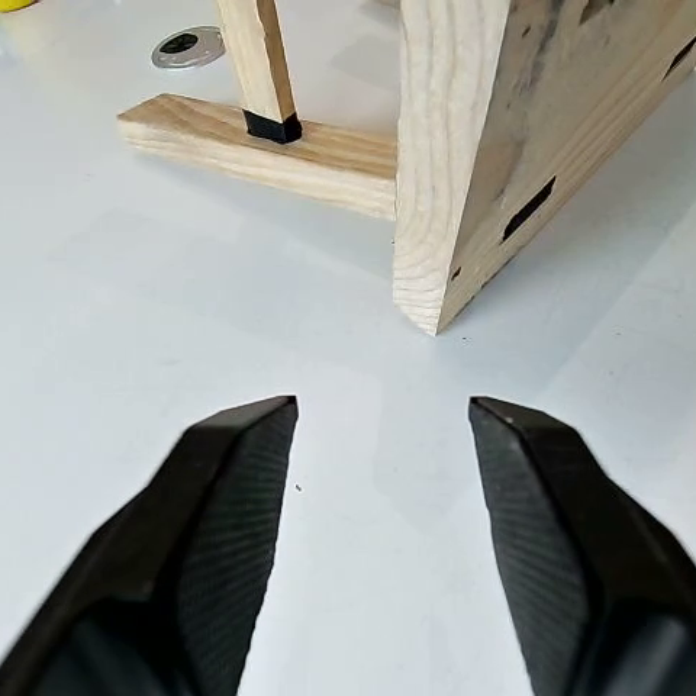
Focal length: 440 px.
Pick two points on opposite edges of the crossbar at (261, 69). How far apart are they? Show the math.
Physical span ≈ 2.5 cm
Opposite edges: (236, 75), (286, 64)
Span in the image = sqrt((286 - 236)^2 + (75 - 64)^2) = 51 px
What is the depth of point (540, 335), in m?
0.18
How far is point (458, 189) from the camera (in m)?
0.12
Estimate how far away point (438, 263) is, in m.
0.15
